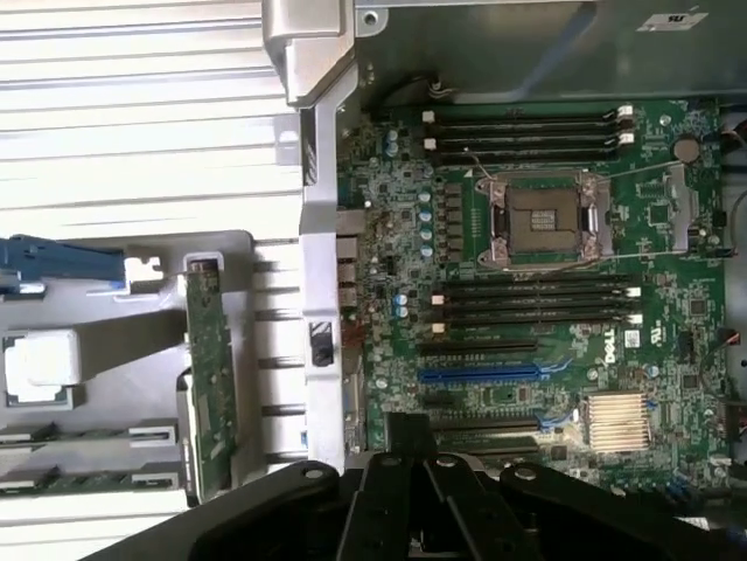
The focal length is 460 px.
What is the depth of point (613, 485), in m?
0.359
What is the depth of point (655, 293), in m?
0.355
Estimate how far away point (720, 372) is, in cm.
35.6
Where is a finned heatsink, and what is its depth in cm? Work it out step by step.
Location: (616, 421)
Edges: (616, 392), (620, 452)
Size in pixels = √((620 - 616)² + (452 - 392)²) = 60 px
Physical size ≈ 4.8 cm
Distance from the camera = focal length · physical size / size in pixels = 460 · 4.8 / 60 = 36.8 cm
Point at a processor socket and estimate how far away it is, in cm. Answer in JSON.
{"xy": [543, 215], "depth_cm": 35.4}
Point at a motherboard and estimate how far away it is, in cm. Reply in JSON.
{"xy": [677, 350], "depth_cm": 35.6}
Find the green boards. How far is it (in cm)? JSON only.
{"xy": [213, 374], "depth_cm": 32.2}
